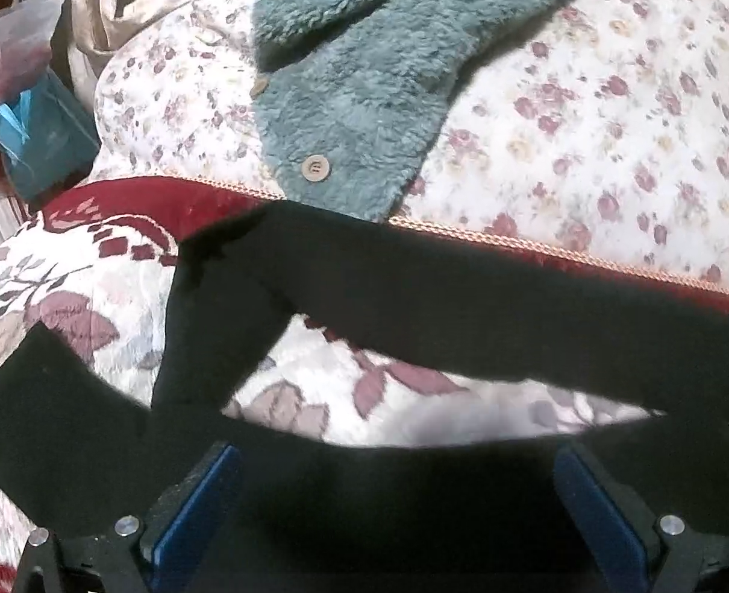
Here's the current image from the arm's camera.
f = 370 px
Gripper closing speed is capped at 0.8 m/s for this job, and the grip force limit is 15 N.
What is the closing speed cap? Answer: The closing speed is capped at 0.8 m/s.
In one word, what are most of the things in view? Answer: Fabrics
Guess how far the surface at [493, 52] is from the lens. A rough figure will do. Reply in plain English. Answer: I'd say 32cm.
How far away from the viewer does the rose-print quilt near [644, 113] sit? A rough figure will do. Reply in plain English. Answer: Approximately 28cm.
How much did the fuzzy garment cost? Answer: Can't tell from a photo.
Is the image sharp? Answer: No, the image looks somewhat soft and smeared, with fine detail lost.
